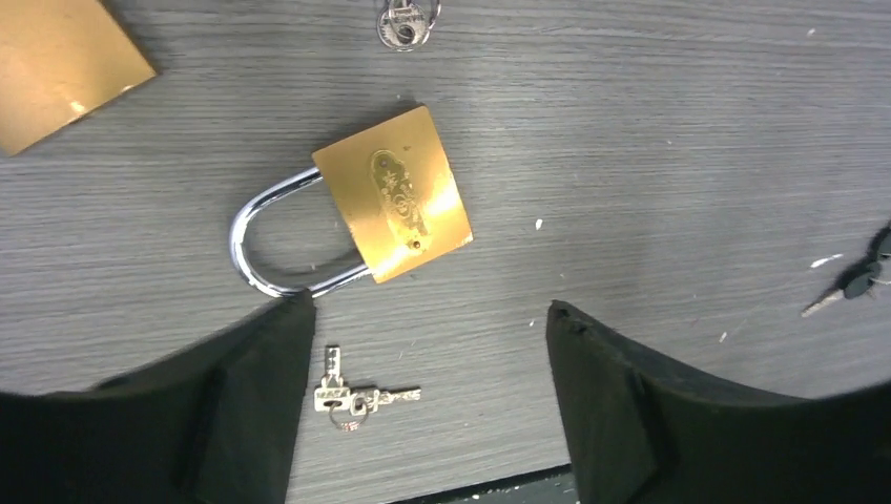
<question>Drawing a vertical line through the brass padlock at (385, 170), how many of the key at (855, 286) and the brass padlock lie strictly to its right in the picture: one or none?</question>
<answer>One.</answer>
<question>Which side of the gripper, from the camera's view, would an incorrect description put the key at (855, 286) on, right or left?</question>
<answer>Left.</answer>
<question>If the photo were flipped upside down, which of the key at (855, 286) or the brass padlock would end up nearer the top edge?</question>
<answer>The key.</answer>
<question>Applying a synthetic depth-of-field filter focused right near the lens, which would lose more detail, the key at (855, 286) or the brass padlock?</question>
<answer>The key.</answer>
